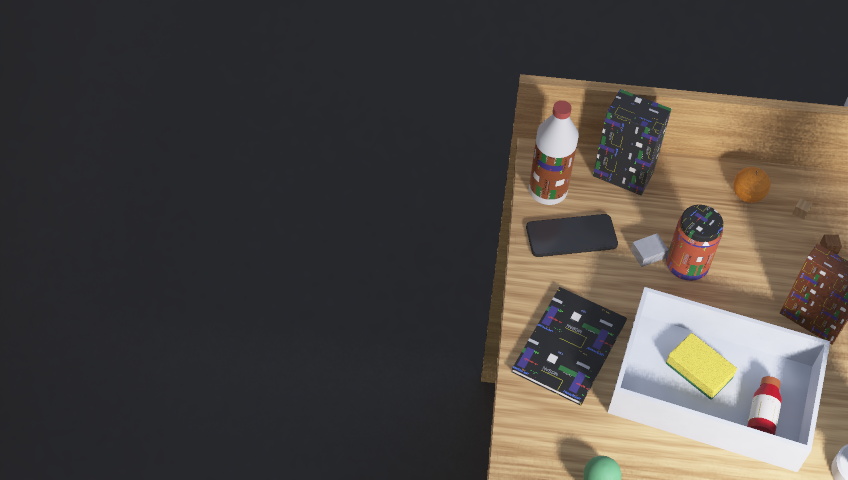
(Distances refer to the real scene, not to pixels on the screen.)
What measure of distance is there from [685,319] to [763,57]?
1902 mm

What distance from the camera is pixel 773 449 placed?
1.85 meters

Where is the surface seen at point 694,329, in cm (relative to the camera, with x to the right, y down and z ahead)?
(44.5, 14.7, 201.4)

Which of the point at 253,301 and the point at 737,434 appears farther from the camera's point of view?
the point at 253,301

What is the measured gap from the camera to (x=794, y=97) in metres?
3.59

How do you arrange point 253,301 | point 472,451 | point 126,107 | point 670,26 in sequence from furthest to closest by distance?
1. point 670,26
2. point 126,107
3. point 253,301
4. point 472,451

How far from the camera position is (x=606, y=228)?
2.13 metres

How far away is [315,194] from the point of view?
10.945 ft

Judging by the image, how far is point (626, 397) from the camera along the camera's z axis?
1.88 m

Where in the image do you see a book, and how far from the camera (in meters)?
(569, 346), 1.986 meters

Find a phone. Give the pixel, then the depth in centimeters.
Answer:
(571,235), 211.9 centimeters

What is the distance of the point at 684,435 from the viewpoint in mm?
1906

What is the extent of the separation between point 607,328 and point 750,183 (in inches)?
15.15

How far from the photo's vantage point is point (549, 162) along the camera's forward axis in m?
2.07

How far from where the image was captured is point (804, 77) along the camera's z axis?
3633 millimetres

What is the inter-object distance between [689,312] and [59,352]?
5.588ft

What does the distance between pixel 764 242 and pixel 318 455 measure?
4.066ft

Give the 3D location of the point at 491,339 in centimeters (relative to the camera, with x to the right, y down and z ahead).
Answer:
(15.7, 23.1, 284.7)

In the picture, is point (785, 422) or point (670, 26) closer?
point (785, 422)
